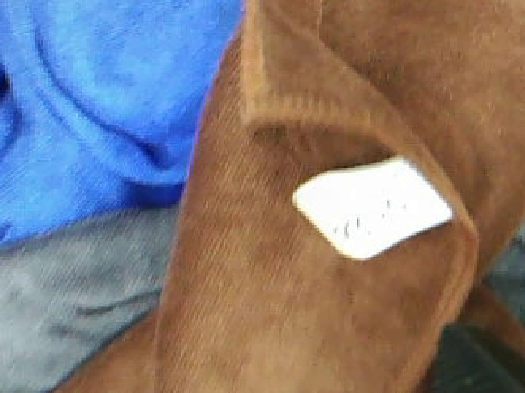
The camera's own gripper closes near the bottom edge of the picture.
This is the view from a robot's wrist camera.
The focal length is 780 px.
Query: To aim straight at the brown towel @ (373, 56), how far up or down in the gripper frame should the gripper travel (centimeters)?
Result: Approximately 2.4 centimeters up.
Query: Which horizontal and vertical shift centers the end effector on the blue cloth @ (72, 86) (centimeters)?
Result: Just 4.1 centimeters to the left and 1.5 centimeters up.
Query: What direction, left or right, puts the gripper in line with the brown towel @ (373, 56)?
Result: Going by the photo, right.
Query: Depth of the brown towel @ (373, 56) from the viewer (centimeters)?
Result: Approximately 23.2 centimeters.
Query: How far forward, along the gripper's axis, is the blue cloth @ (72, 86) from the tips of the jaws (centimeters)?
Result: Estimated 13.2 centimeters.
